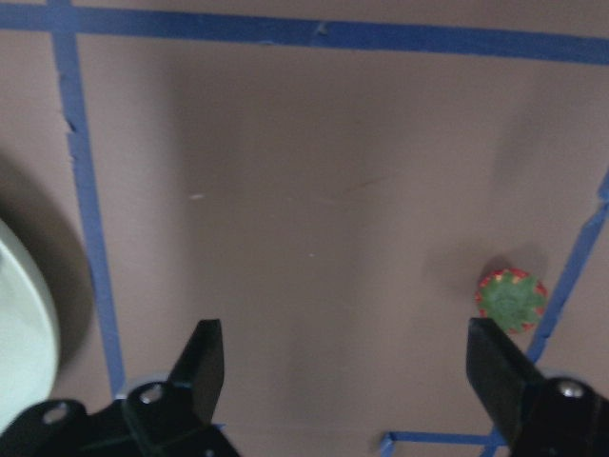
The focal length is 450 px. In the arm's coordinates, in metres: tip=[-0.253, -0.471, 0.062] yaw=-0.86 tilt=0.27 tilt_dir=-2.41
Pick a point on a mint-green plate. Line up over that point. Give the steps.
Mint-green plate: pixel (29, 318)
Going straight down, the gripper lands at: (337, 245)
Gap right in the picture ≈ -0.152 m
Gap up in the picture ≈ -0.029 m
Picture right, in the arm's axes = (cos(yaw), sin(yaw)) = (cos(-0.86), sin(-0.86)) = (0.652, -0.758)
Picture up, in the arm's axes = (-sin(yaw), cos(yaw)) = (0.758, 0.652)
Move = gap right × picture right + gap up × picture up = -0.152 × (0.652, -0.758) + (-0.029) × (0.758, 0.652) = (-0.121, 0.096) m
New position = tip + move = (-0.253, -0.471) + (-0.121, 0.096) = (-0.374, -0.375) m
Distance to move = √((-0.121)² + 0.096²) = 0.154 m
Lined up before moving (within 0.02 m)? 0.154 ≥ 0.02, so no
